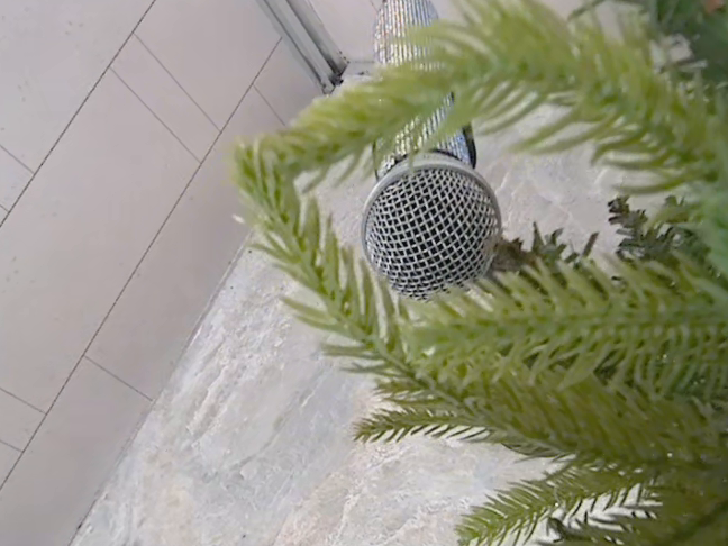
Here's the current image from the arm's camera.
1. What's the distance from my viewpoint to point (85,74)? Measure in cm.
Close to 66 centimeters.
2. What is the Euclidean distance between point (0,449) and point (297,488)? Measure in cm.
I get 28 centimeters.
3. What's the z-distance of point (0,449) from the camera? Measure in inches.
It's 26 inches away.
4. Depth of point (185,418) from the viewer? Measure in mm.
About 680 millimeters.
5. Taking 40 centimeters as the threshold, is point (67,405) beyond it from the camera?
Yes
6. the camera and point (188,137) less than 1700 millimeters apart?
Yes
